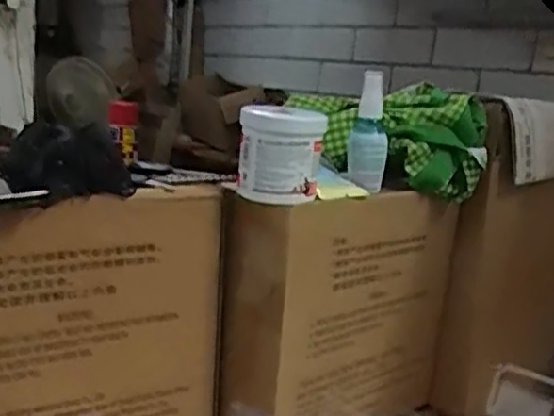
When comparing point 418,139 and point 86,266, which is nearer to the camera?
point 86,266

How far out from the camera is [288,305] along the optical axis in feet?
2.080

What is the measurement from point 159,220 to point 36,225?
109mm

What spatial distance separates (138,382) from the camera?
2.081ft

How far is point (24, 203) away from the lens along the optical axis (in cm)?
51.6

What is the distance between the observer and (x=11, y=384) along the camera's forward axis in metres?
0.562

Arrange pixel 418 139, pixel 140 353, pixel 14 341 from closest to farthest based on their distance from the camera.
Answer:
pixel 14 341
pixel 140 353
pixel 418 139

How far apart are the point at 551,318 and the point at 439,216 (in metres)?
0.244

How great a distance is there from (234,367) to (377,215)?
21.0cm

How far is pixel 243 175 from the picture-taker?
2.047 feet

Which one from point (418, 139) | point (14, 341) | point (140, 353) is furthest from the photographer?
point (418, 139)

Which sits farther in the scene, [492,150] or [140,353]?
[492,150]

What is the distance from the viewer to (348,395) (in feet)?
2.373

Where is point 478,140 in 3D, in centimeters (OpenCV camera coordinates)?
(21.5, -7.2, 73.3)

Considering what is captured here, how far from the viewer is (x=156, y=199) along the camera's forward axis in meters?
0.606

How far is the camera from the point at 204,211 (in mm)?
630

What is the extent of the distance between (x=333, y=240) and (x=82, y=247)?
0.759 ft

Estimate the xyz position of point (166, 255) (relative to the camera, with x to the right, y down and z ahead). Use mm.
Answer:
(-101, 43, 620)

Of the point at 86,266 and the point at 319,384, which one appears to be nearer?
the point at 86,266

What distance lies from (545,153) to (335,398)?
1.228ft

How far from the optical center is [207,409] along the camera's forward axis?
67.4 centimetres

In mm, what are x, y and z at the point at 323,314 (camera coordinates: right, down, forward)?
(45, 103, 657)

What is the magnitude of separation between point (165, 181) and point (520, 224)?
0.442 meters
